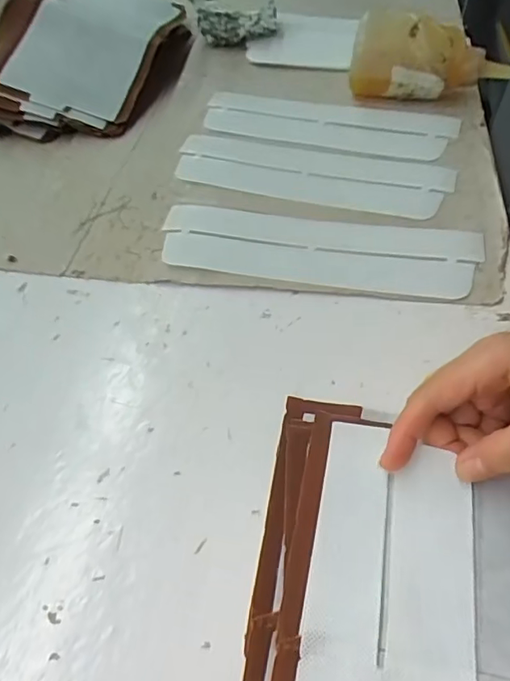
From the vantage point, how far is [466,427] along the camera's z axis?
0.891 feet

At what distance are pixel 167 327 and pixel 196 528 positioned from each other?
13.6cm

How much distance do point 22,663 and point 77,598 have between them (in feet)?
0.108

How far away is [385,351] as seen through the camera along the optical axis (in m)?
0.329

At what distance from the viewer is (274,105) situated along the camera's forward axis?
20.58 inches

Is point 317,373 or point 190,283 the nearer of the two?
point 317,373

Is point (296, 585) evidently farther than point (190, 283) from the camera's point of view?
No

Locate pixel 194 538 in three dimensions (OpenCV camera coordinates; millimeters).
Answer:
(-30, 97, 253)

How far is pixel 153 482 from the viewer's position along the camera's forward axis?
272 mm

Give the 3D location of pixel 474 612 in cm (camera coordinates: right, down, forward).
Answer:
(9.3, 11.5, 21.9)

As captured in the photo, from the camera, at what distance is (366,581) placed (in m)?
0.229

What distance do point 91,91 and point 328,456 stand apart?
1.365 ft

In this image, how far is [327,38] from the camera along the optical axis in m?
0.612

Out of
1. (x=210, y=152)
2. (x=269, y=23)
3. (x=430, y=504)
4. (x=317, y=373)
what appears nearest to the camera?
(x=430, y=504)

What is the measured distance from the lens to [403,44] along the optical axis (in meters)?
0.487

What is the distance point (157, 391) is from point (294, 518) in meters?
0.110

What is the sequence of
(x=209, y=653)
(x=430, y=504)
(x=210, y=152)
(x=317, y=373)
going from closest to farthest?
(x=209, y=653)
(x=430, y=504)
(x=317, y=373)
(x=210, y=152)

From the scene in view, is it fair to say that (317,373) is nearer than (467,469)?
No

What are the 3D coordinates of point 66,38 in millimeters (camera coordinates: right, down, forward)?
(-176, -281, 511)

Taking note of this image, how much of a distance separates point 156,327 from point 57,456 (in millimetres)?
104

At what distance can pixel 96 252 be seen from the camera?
38.8 centimetres

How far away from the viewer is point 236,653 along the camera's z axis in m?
0.217

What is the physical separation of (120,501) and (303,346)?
0.466ft
